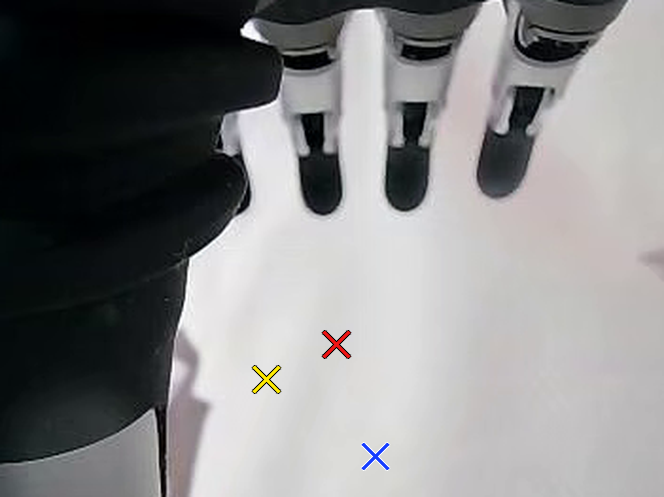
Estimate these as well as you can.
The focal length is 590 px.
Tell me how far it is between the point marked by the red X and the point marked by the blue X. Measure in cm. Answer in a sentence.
I'd say 6.0 cm.
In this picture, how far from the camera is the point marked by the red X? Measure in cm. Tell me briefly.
Close to 27.8 cm.
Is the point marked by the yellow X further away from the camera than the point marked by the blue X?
Yep
